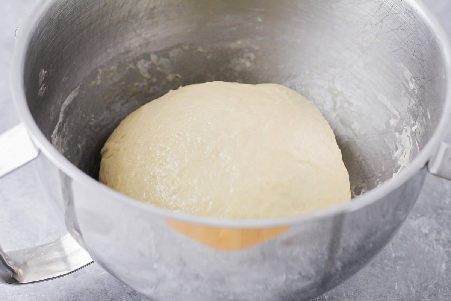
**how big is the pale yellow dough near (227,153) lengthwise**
I'd say 140 mm.

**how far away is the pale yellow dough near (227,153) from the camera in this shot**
The pale yellow dough near (227,153) sits about 424 mm away.

